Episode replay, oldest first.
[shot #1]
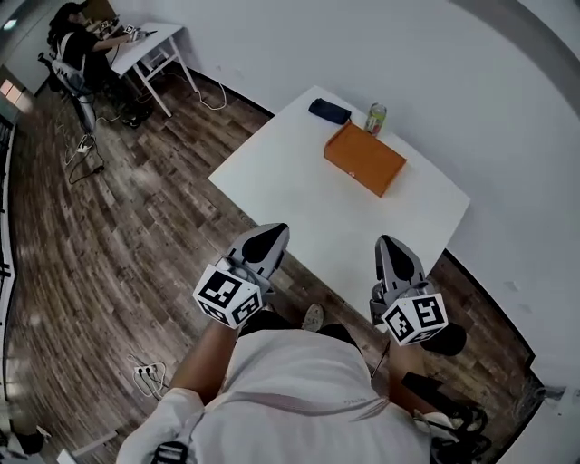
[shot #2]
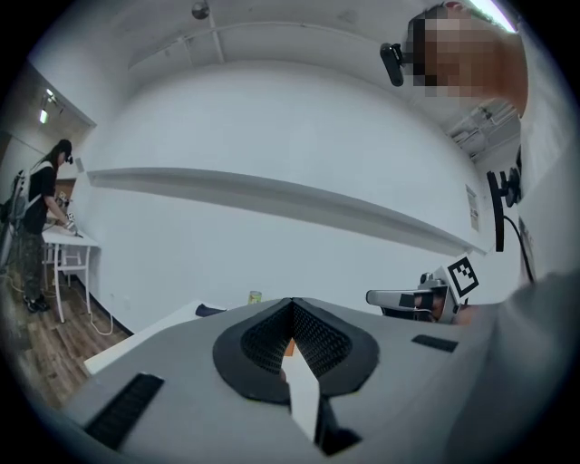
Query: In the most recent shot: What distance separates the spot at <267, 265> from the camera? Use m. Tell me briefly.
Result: 0.817 meters from the camera.
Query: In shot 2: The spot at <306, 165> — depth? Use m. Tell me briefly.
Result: Close to 0.735 meters.
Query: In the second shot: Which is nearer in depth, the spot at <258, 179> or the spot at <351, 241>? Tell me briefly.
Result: The spot at <258, 179>, I think.
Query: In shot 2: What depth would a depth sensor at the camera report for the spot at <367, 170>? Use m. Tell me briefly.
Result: I'd estimate 0.768 meters.
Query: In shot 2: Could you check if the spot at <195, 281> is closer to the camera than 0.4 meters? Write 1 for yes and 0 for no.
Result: 0
